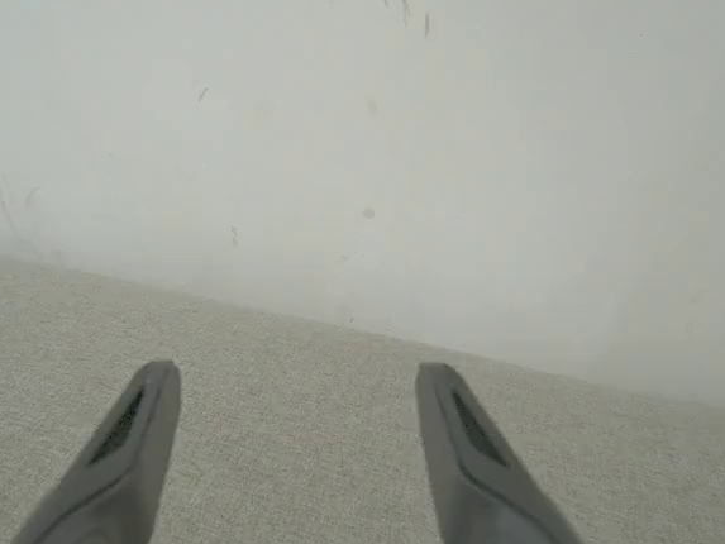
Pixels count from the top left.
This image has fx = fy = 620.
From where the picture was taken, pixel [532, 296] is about 54.9 cm away.
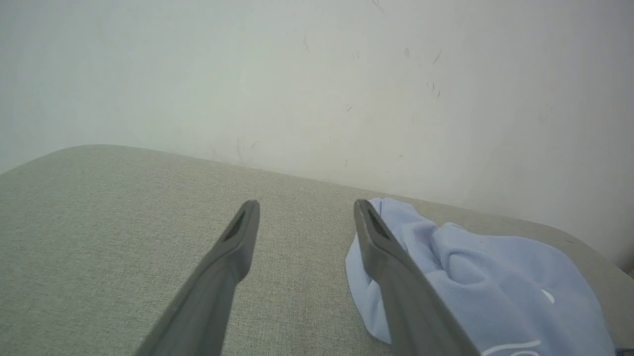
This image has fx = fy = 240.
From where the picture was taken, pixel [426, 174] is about 62.2 cm away.
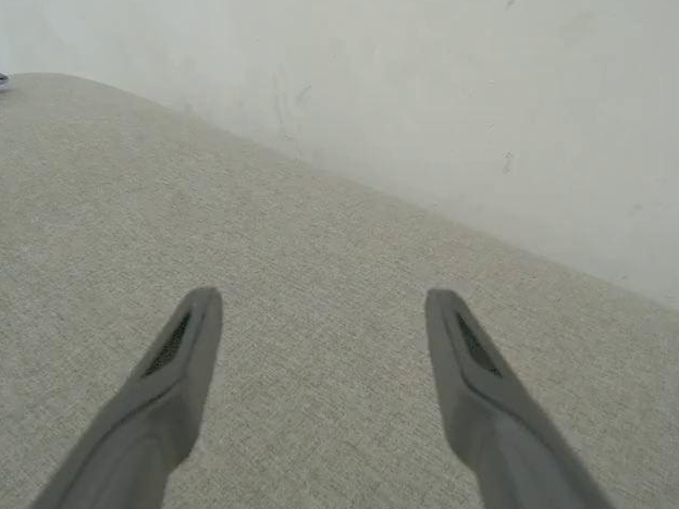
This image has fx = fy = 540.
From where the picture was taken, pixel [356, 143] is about 55.4 cm away.
